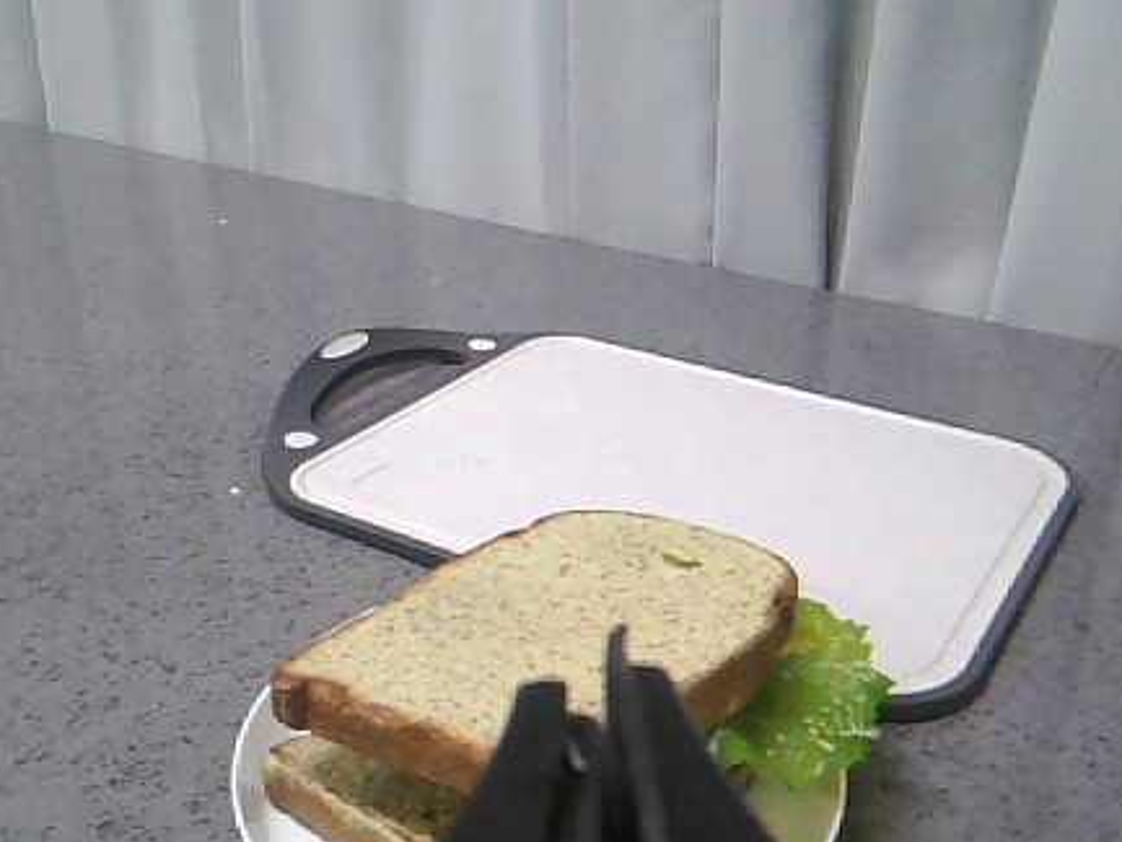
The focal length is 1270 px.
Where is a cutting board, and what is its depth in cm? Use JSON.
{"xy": [918, 524], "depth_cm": 54.8}
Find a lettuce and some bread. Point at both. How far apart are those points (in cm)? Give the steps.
Lettuce: pixel (801, 726), depth ~ 36.6 cm
Bread: pixel (415, 680), depth ~ 35.6 cm
Difference in the image plane ~ 11.0 cm
Depth difference = 36.6 - 35.6 = 1.0 cm
Total distance = sqrt(difference in the image plane**2 + depth difference**2) = sqrt(11.0**2 + 1.0**2) = 11.0 cm
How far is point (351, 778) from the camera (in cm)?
37.1
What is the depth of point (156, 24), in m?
1.075
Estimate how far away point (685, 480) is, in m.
0.581
